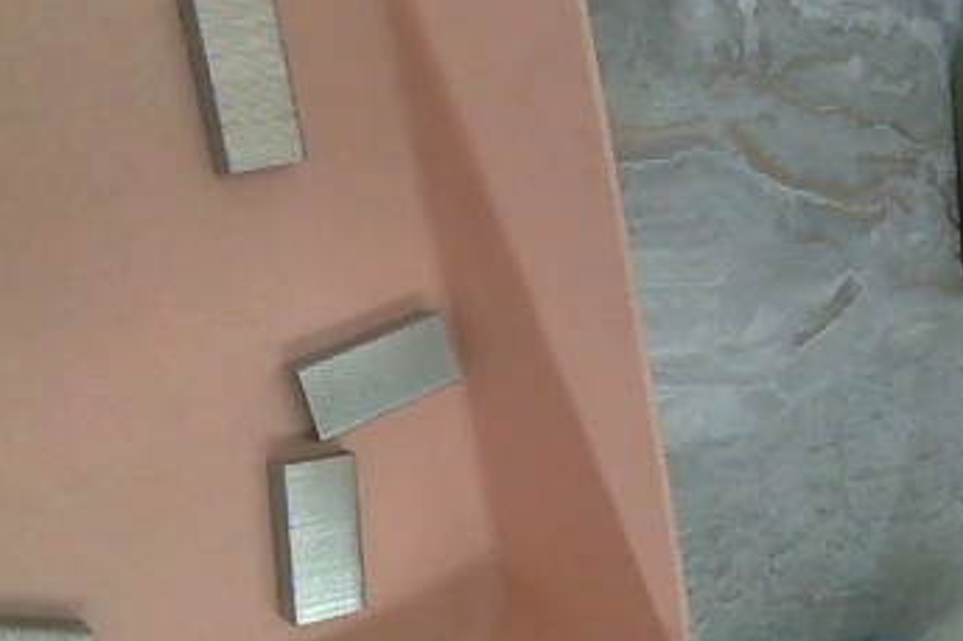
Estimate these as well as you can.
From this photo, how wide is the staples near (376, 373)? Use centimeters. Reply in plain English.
Looks like 1.3 cm.
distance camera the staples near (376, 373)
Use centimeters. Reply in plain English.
That's 17.9 cm.
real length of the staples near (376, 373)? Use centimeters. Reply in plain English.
2.7 cm, roughly.
